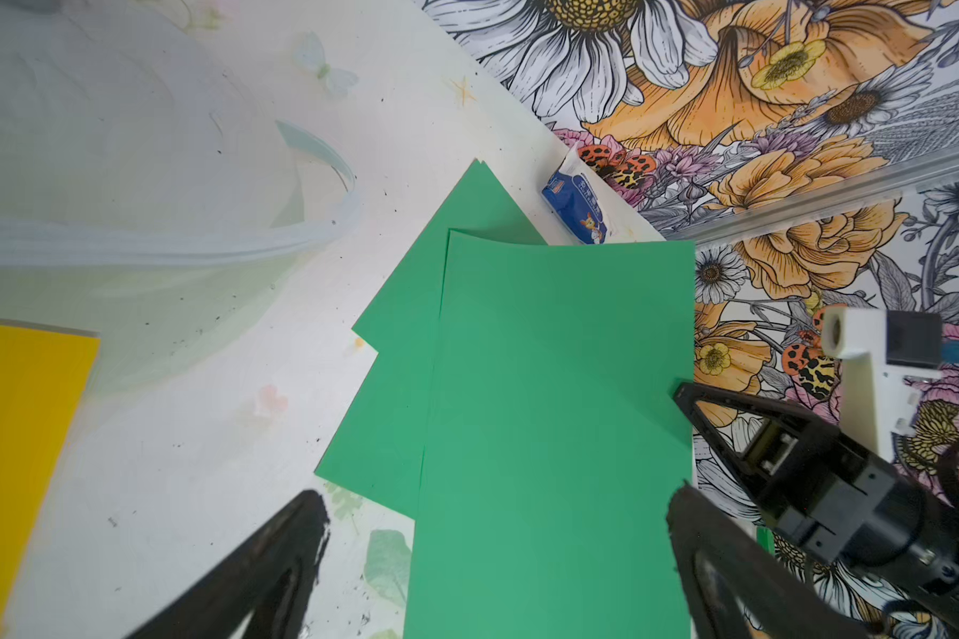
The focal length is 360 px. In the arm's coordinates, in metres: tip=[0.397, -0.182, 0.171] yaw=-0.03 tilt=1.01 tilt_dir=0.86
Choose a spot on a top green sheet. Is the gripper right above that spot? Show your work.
Top green sheet: at (558, 450)
Where the gripper would land: (300, 455)
Error right in the picture ≈ 0.160 m
Error up in the picture ≈ -0.005 m
Picture right, in the arm's axes = (cos(yaw), sin(yaw)) = (cos(-0.03), sin(-0.03)) = (1.000, -0.030)
Picture up, in the arm's axes = (-sin(yaw), cos(yaw)) = (0.030, 1.000)
Move = error right × picture right + error up × picture up = 0.160 × (1.000, -0.030) + (-0.005) × (0.030, 1.000) = (0.160, -0.010) m
Goal = tip + move = (0.397, -0.182) + (0.160, -0.010) = (0.557, -0.192) m
Distance to move = √(0.160² + (-0.010)²) = 0.160 m
Lined up (within 0.02 m)? 0.160 ≥ 0.02, so no
